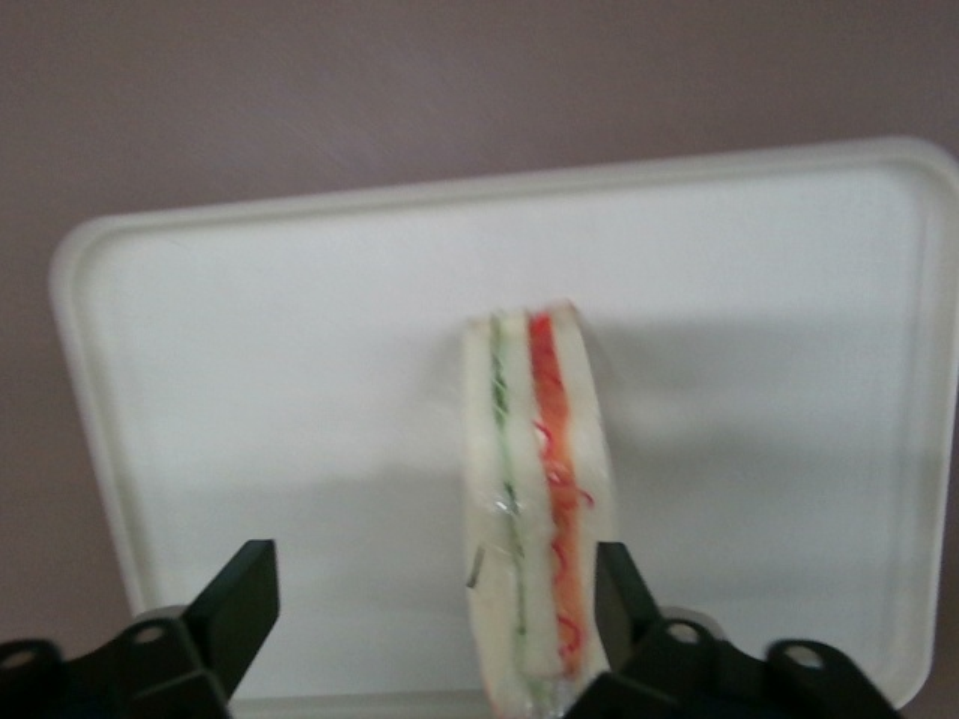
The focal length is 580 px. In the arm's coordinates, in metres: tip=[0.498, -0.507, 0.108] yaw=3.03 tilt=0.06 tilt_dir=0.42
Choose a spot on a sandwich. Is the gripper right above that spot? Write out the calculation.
Sandwich: pixel (535, 511)
Where the gripper would land: (456, 484)
Error right in the image ≈ 0.028 m
Error up in the image ≈ -0.005 m
Image right, in the arm's axes = (cos(yaw), sin(yaw)) = (cos(3.03), sin(3.03)) = (-0.994, 0.111)
Image up, in the arm's axes = (-sin(yaw), cos(yaw)) = (-0.111, -0.994)
Move = error right × image right + error up × image up = 0.028 × (-0.994, 0.111) + (-0.005) × (-0.111, -0.994) = (-0.027, 0.008) m
New position = tip + move = (0.498, -0.507) + (-0.027, 0.008) = (0.471, -0.499) m
Distance to move = √((-0.027)² + 0.008²) = 0.028 m
Lined up (within 0.02 m)? 0.028 ≥ 0.02, so no
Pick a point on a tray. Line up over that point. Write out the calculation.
Tray: pixel (270, 390)
Where the gripper would land: (456, 484)
Error right in the image ≈ -0.090 m
Error up in the image ≈ 0.022 m
Image right, in the arm's axes = (cos(yaw), sin(yaw)) = (cos(3.03), sin(3.03)) = (-0.994, 0.111)
Image up, in the arm's axes = (-sin(yaw), cos(yaw)) = (-0.111, -0.994)
Move = error right × image right + error up × image up = -0.090 × (-0.994, 0.111) + 0.022 × (-0.111, -0.994) = (0.087, -0.032) m
New position = tip + move = (0.498, -0.507) + (0.087, -0.032) = (0.585, -0.539) m
Distance to move = √(0.087² + (-0.032)²) = 0.093 m
Lined up to begin with (within 0.02 m)? 0.093 ≥ 0.02, so no
